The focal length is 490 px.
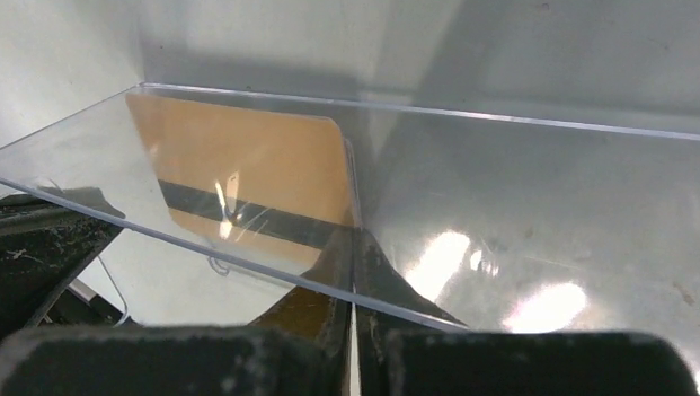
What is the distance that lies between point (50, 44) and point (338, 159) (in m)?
0.135

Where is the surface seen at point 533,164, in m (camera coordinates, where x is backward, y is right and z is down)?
(-0.113, 0.043, -0.008)

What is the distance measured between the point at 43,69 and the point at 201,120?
0.096 meters

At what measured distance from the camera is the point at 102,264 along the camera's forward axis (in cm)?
30.1

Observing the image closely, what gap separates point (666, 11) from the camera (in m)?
0.083

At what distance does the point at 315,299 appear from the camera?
0.093 m

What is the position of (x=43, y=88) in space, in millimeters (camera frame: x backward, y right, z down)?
(-214, -136, -49)

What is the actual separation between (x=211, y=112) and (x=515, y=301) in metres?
0.111

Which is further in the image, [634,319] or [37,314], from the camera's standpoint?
[37,314]

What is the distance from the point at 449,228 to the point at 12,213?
0.129 metres

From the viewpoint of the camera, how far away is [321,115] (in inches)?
5.44

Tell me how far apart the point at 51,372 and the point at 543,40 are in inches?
3.82

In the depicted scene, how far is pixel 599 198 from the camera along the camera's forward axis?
0.109m

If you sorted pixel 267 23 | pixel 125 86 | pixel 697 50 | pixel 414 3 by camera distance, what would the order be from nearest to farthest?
pixel 697 50 → pixel 414 3 → pixel 267 23 → pixel 125 86

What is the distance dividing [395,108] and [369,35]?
0.019 m

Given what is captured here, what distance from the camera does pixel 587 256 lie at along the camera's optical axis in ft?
0.391

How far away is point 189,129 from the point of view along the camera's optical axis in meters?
0.165

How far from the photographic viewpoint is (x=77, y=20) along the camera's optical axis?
0.173 m

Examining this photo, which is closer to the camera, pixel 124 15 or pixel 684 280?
pixel 684 280

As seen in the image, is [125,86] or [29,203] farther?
[125,86]

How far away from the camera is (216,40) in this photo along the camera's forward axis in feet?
0.469

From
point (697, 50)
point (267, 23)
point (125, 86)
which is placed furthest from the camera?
point (125, 86)

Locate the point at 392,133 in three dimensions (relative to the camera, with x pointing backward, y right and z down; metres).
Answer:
(-0.129, 0.011, -0.017)
